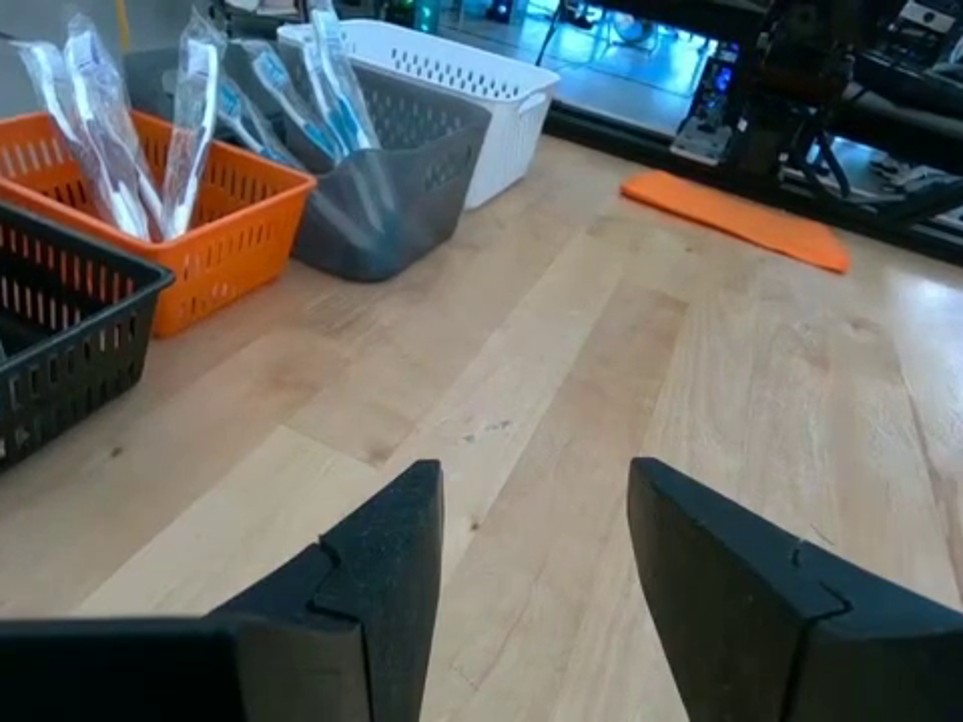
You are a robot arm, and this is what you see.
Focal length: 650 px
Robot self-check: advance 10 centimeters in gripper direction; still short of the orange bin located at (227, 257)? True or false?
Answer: true
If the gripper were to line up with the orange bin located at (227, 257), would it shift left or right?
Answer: That's left.
